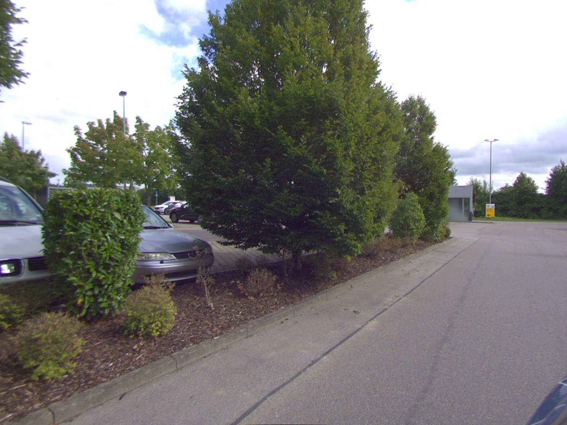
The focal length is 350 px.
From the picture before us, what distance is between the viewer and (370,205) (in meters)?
5.81

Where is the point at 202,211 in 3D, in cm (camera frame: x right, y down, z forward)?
(-151, -1, 660)

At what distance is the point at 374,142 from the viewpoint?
563 cm

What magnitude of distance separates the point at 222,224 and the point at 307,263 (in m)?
2.66

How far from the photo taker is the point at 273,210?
523 cm

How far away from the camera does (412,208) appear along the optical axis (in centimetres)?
1178

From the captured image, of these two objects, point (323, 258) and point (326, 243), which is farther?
point (323, 258)

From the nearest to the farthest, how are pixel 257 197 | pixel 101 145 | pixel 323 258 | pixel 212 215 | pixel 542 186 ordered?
1. pixel 257 197
2. pixel 212 215
3. pixel 323 258
4. pixel 101 145
5. pixel 542 186

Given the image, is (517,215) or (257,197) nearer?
(257,197)

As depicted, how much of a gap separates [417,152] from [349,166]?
9336 mm

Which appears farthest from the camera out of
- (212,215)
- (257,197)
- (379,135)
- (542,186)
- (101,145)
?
(542,186)

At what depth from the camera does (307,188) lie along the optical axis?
5.35m

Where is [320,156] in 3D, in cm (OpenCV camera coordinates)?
(53, -77, 501)

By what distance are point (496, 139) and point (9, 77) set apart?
63.8 m

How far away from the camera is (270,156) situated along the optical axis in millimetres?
5344

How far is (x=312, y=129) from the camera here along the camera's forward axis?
16.7 ft

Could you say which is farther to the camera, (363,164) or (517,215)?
(517,215)

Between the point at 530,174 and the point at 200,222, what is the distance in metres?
64.7

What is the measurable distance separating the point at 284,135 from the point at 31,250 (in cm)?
345

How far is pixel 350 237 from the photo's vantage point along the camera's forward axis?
5.48 m

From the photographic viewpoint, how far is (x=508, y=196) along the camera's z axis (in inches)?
2256

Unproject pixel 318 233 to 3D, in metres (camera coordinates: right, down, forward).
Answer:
(0.57, 0.34, 5.81)

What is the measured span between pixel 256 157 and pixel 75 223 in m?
2.58
